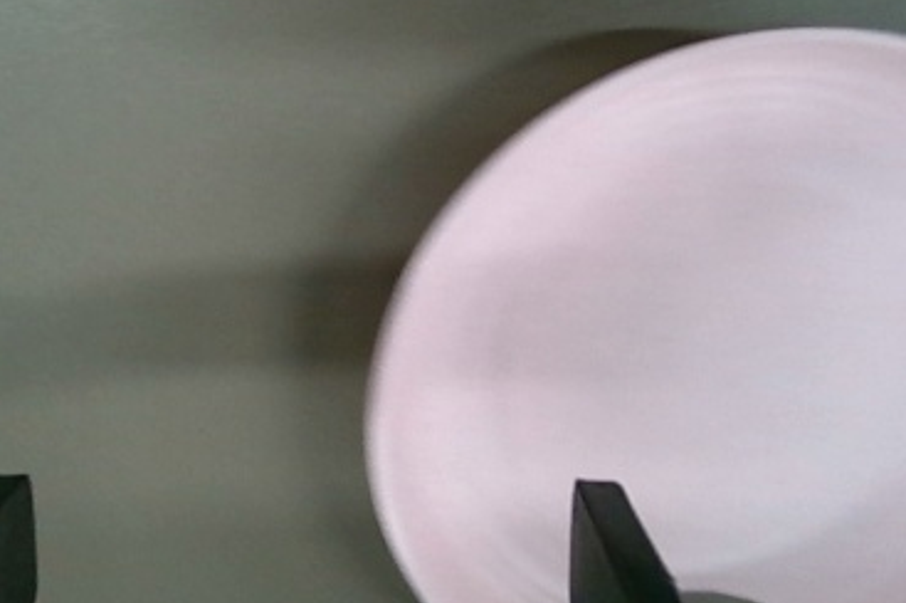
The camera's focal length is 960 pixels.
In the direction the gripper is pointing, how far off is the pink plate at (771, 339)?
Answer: The remaining forward travel before the fingers are even with the pink plate at (771, 339) is 98 mm.
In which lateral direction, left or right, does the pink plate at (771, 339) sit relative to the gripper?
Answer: With respect to the fingers, the pink plate at (771, 339) is located on the right.
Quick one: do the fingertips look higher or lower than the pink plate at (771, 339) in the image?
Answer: In the image, the fingertips appear lower than the pink plate at (771, 339).
